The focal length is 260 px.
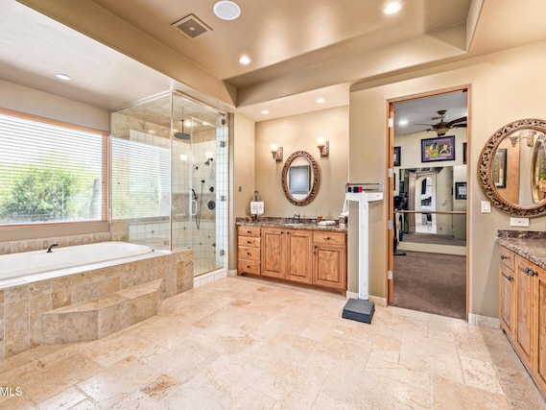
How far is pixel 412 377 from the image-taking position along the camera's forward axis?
6.24 ft

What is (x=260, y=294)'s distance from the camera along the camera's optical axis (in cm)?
355

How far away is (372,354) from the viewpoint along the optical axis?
2.17m

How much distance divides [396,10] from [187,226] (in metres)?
3.72

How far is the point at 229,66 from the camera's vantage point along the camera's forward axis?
3.43 meters

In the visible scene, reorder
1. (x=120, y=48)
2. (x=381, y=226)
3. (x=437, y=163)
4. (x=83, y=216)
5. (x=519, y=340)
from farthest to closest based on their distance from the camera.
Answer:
(x=437, y=163) > (x=83, y=216) > (x=381, y=226) > (x=120, y=48) > (x=519, y=340)

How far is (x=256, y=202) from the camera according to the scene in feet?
15.1

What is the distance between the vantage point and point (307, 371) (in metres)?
1.94

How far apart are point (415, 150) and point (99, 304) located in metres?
6.80

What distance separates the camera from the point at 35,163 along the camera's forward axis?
10.6ft

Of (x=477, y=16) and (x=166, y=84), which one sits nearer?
(x=477, y=16)

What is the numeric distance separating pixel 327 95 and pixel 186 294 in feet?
11.1

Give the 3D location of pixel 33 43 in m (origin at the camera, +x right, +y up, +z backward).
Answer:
(-2.20, 1.48, -2.25)

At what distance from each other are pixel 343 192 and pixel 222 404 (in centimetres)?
325

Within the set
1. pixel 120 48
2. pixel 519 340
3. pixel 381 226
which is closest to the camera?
pixel 519 340

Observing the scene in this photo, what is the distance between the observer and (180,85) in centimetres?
324

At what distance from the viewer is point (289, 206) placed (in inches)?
180

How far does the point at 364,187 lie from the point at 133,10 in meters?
3.05

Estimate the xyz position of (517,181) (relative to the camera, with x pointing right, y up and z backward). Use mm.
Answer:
(2349, 222, -2594)

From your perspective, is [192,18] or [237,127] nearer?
[192,18]

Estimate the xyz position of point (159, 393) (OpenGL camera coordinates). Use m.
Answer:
(-0.75, -1.24, -1.66)

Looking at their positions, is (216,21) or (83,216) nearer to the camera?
(216,21)

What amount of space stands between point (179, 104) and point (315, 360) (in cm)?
359
